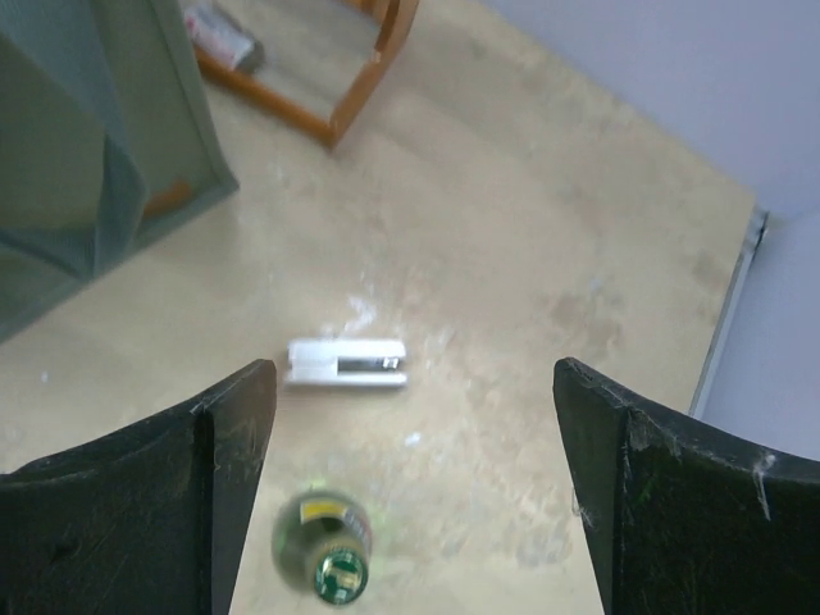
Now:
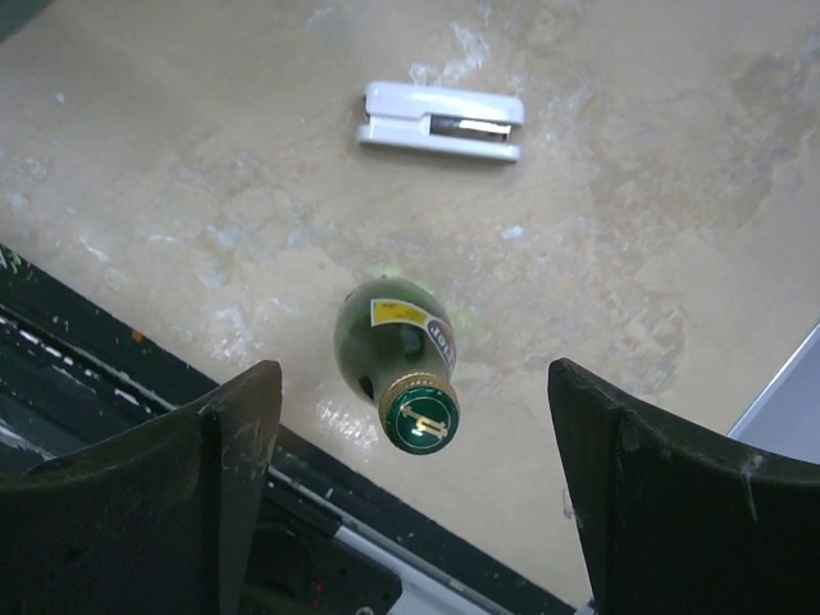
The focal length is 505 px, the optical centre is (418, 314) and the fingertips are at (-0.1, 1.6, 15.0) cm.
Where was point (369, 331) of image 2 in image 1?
[299, 529]
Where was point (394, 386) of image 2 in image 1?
[318, 556]
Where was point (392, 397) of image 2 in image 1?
[318, 562]
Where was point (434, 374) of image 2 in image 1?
[349, 542]
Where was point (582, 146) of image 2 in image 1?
[454, 368]
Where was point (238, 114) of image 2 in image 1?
[189, 373]
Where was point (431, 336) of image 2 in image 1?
[348, 521]
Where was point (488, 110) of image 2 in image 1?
[380, 351]
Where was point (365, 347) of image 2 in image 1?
[298, 539]
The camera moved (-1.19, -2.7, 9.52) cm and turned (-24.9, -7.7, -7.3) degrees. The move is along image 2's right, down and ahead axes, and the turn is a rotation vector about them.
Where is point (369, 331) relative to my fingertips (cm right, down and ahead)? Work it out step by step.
Match in image 1: (299, 529)
Lens distortion: small
With the camera's turn undone = (299, 529) rotated by (24.9, 7.7, 7.3) degrees = (365, 285)
Disparity in y = 285 - 331 = -46 px
Pixels from centre = 285 - 314 = -29 px
Depth = (focal length * move down - pixels from centre * move ahead) / disparity = (505 * (-2.7) - (-29) * 9.52) / (-46) = (-1363.5 - (-276.08)) / (-46) = -1087.42 / (-46) = 23.6 cm
Right of the camera = (x - centre x) * depth / focal length = (369 - 418) * 23.6 / 505 = -2.3 cm
Down from the camera = (y - centre y) * depth / focal length = (331 - 314) * 23.6 / 505 = 0.8 cm
From the fingertips = (right, down, depth) - fingertips = (-2.3, 0.8, 23.6) - (-0.1, 1.6, 15.0) = (-2.2, -0.8, 8.6) cm
If I closed now, would that point be between the fingertips? no
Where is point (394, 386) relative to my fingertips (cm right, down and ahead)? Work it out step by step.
Match in image 1: (318, 556)
Lens distortion: small
With the camera's turn undone = (318, 556) rotated by (24.9, 7.7, 7.3) degrees = (381, 310)
Disparity in y = 310 - 386 = -76 px
Pixels from centre = 310 - 314 = -4 px
Depth = (focal length * move down - pixels from centre * move ahead) / disparity = (505 * (-2.7) - (-4) * 9.52) / (-76) = (-1363.5 - (-38.08)) / (-76) = -1325.42 / (-76) = 17.4 cm
Right of the camera = (x - centre x) * depth / focal length = (394 - 418) * 17.4 / 505 = -0.8 cm
Down from the camera = (y - centre y) * depth / focal length = (386 - 314) * 17.4 / 505 = 2.5 cm
From the fingertips = (right, down, depth) - fingertips = (-0.8, 2.5, 17.4) - (-0.1, 1.6, 15.0) = (-0.7, 0.9, 2.4) cm
If I closed now, would that point be between the fingertips? no
